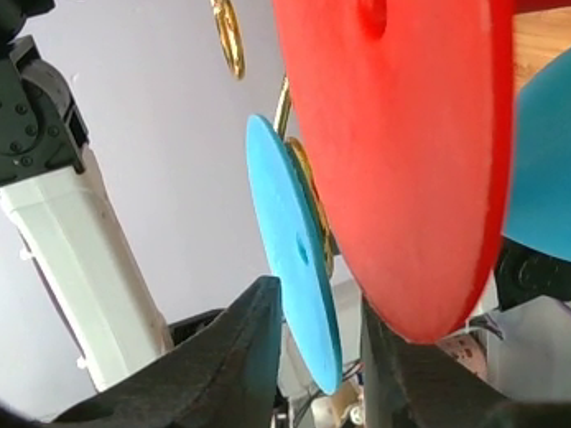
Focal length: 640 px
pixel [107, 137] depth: 75.8cm
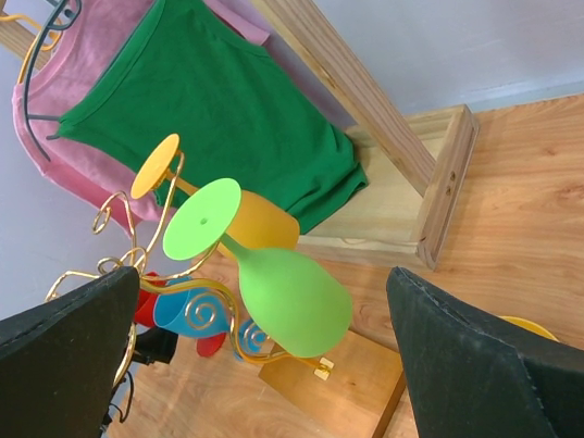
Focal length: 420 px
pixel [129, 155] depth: 66.3cm
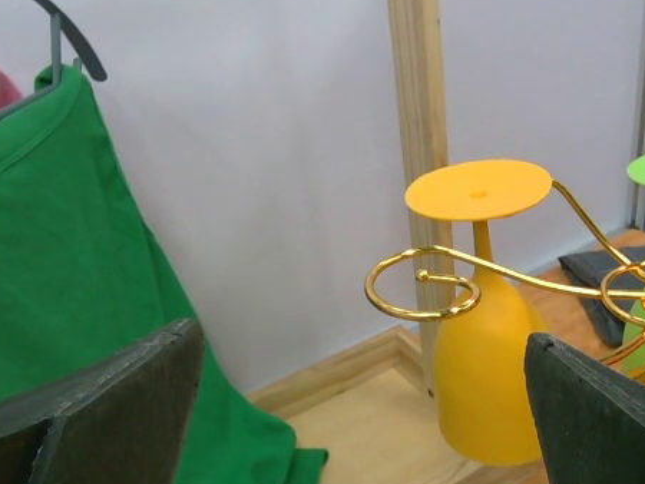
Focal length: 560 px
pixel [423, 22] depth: 41.6cm
